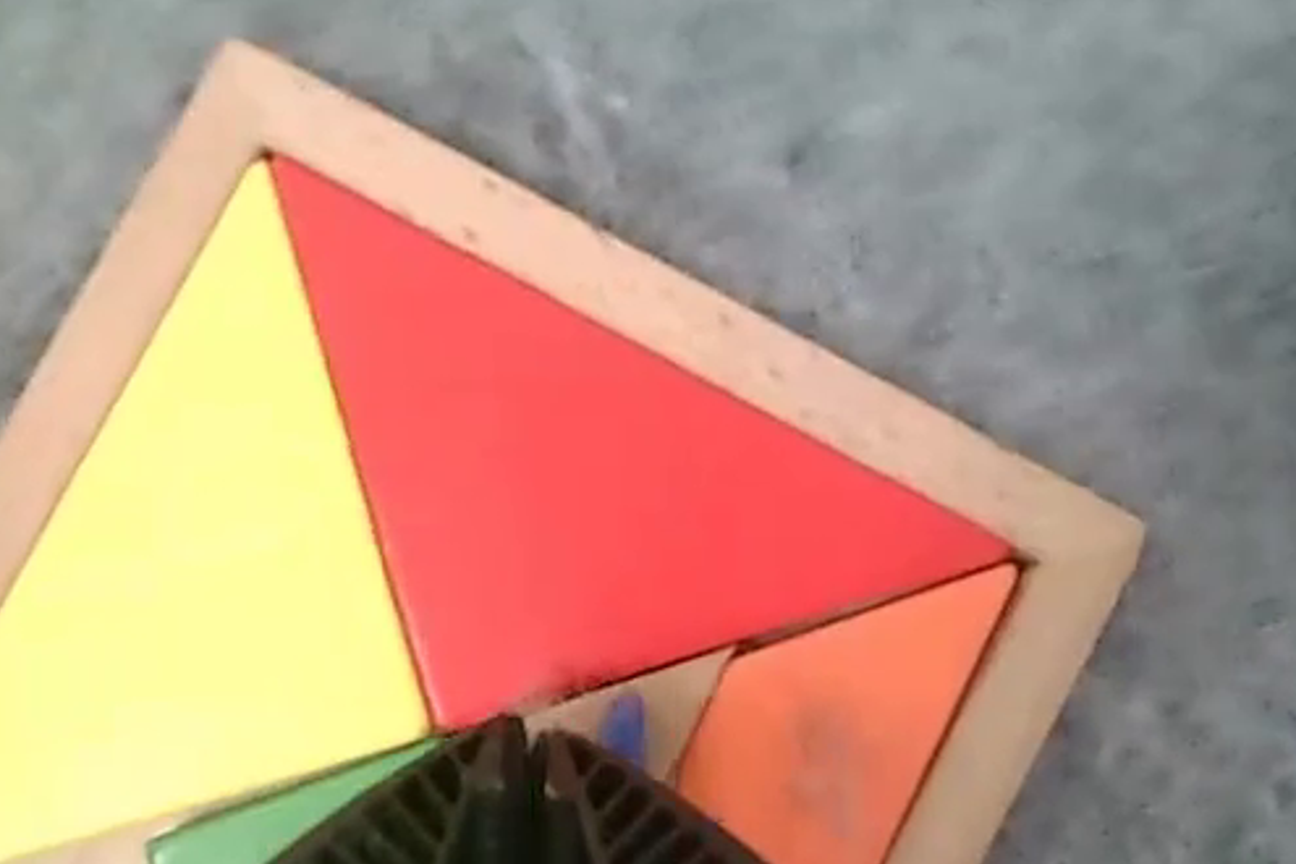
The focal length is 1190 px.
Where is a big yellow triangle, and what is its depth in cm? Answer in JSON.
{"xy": [192, 648], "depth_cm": 13.6}
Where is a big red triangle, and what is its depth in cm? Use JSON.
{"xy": [595, 519], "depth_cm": 13.6}
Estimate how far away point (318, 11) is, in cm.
14.7
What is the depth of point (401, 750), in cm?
13.5
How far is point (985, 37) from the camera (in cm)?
14.6
